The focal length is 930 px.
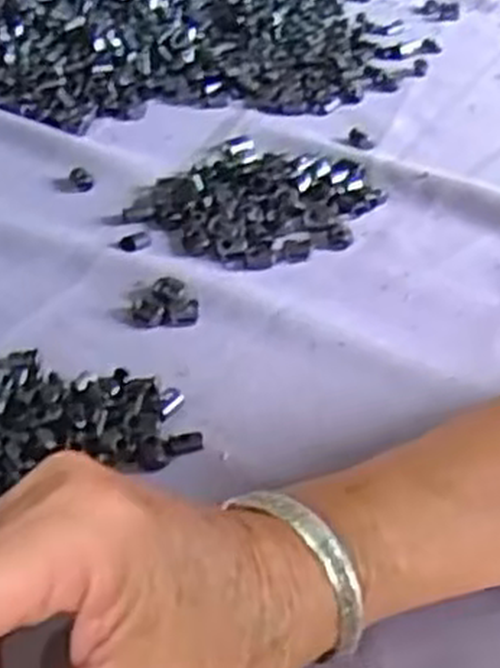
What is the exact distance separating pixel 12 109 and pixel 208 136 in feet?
0.412

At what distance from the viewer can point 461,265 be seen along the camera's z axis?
47.1 cm

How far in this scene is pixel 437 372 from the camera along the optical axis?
410 millimetres

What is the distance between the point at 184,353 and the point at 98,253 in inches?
3.29

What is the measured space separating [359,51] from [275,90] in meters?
0.086

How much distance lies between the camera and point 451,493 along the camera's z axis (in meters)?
0.278

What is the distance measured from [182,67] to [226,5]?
4.39 inches

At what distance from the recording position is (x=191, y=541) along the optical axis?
231mm

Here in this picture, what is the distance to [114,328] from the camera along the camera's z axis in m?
0.422

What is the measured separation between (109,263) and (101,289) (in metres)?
0.019

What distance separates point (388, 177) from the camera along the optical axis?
0.519m

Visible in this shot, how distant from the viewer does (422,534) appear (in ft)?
0.886

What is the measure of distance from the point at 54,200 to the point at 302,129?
6.44 inches

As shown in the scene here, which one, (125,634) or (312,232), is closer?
(125,634)

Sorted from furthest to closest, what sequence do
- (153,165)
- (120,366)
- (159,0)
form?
(159,0) → (153,165) → (120,366)

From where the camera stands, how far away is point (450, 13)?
28.21 inches

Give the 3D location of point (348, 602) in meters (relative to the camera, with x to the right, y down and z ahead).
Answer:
(0.026, 0.073, 0.254)

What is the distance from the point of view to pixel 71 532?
0.212 metres

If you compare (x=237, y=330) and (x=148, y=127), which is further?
(x=148, y=127)

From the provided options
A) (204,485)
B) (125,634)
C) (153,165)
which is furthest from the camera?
(153,165)

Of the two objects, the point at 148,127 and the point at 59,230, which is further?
the point at 148,127

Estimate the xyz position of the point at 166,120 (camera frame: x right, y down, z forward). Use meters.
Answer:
(-0.052, -0.132, 0.578)

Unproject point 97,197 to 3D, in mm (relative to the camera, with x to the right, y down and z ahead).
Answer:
(-84, -75, 505)
